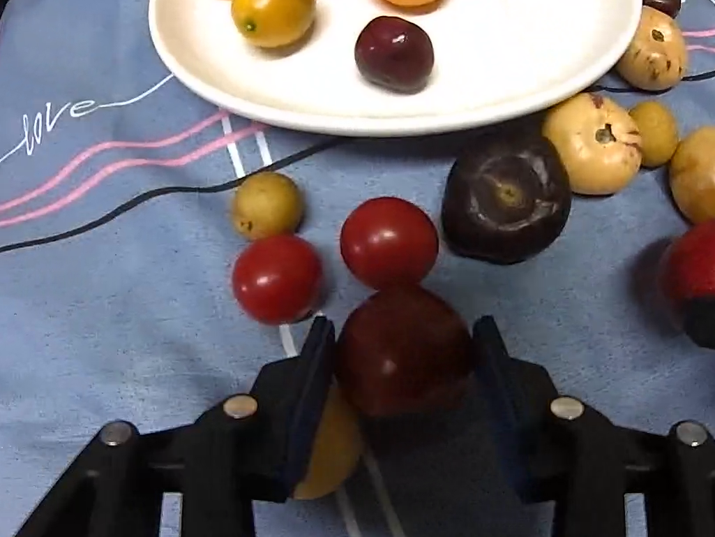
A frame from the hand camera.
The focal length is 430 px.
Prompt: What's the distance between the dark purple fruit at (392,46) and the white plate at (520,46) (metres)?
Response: 0.068 metres.

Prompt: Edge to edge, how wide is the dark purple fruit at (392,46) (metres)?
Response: 0.031 metres.

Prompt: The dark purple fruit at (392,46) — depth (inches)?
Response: 6.0 inches.

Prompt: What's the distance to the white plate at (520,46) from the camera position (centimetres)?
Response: 18.4 centimetres.

